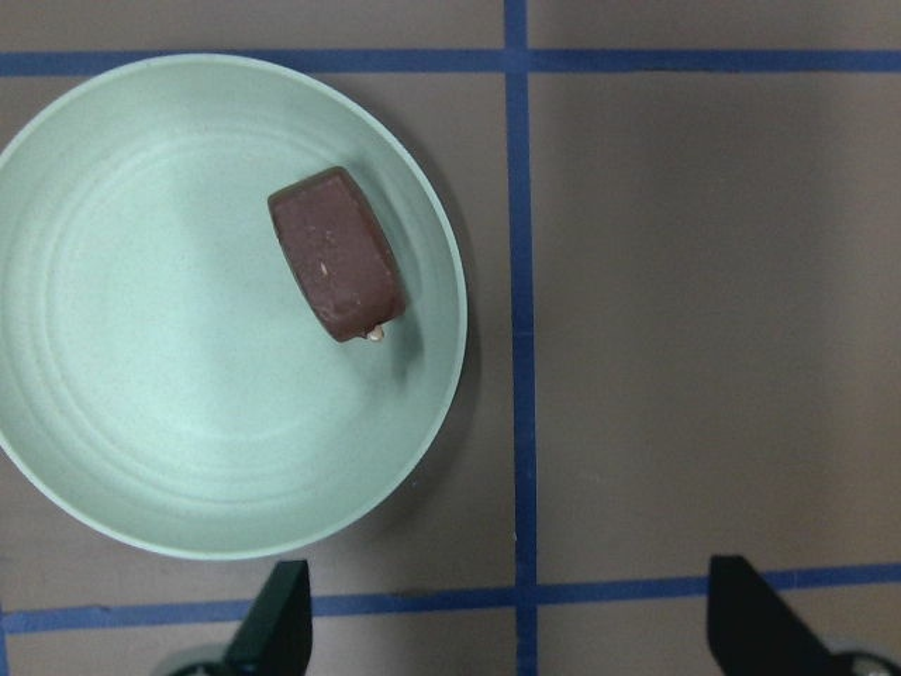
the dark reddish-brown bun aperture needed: 37 mm
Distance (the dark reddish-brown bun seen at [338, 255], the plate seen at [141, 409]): 118 mm
